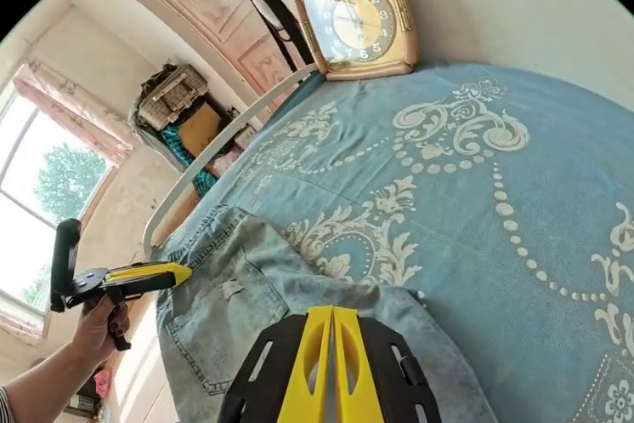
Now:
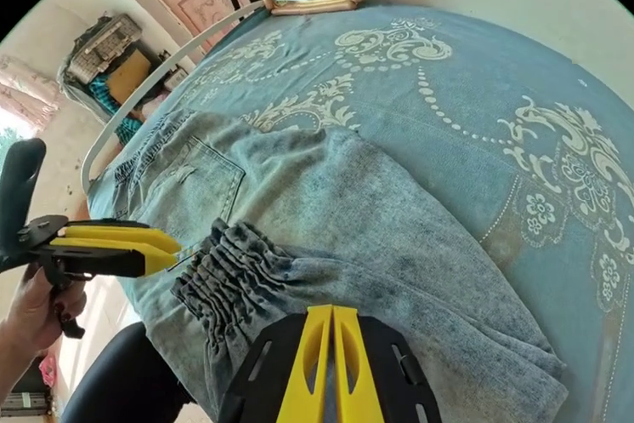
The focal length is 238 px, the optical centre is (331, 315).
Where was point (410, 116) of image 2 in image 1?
[486, 255]
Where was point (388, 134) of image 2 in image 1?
[456, 289]
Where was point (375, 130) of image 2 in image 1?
[440, 279]
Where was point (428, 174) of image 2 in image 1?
[498, 361]
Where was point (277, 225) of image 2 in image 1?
hidden
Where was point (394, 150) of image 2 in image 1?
[461, 316]
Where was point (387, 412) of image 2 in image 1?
on the gripper
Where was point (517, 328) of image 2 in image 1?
out of view
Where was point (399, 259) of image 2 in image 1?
out of view
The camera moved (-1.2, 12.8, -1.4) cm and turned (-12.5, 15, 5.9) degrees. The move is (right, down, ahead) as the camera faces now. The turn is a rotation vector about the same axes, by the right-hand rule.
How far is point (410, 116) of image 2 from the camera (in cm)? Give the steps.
Same point in image 1: (486, 255)
Lens distortion: too large to triangulate
Depth by eye ≈ 21.9 cm
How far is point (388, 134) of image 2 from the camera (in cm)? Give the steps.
Same point in image 1: (456, 289)
Lens distortion: too large to triangulate
Depth by eye ≈ 22.3 cm
